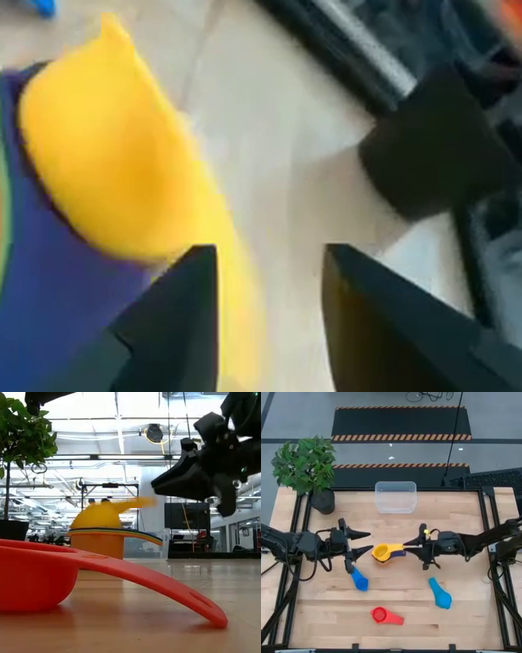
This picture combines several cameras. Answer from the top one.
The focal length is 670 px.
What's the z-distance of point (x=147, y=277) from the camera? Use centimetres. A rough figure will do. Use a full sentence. Point (x=147, y=277) sits 17 cm from the camera.
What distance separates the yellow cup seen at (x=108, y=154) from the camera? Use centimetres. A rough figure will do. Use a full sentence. The yellow cup seen at (x=108, y=154) sits 16 cm from the camera.
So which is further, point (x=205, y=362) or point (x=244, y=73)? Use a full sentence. Seen from the camera, of point (x=205, y=362) and point (x=244, y=73) the further one is point (x=244, y=73).
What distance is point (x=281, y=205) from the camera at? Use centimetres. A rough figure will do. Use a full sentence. The z-distance from the camera to point (x=281, y=205) is 39 cm.
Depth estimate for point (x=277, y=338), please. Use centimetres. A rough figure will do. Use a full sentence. From where the picture was taken, point (x=277, y=338) is about 32 cm away.
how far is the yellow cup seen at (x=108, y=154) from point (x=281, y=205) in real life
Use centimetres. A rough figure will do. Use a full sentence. The direct distance between point (x=281, y=205) and the yellow cup seen at (x=108, y=154) works out to 24 cm.
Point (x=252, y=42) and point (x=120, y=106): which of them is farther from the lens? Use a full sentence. Between point (x=252, y=42) and point (x=120, y=106), the more distant from the lens is point (x=252, y=42).
